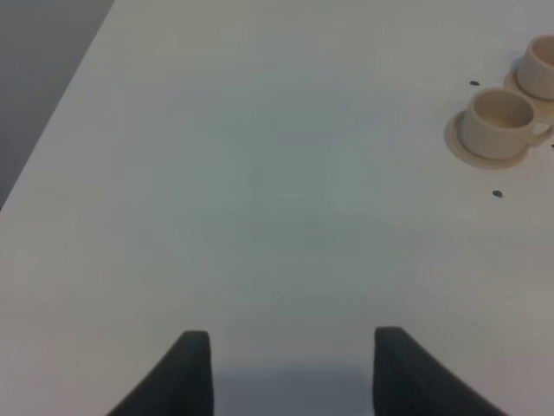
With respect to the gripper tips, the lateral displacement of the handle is 7.2in to the right.
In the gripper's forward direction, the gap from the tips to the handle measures 10.8in.
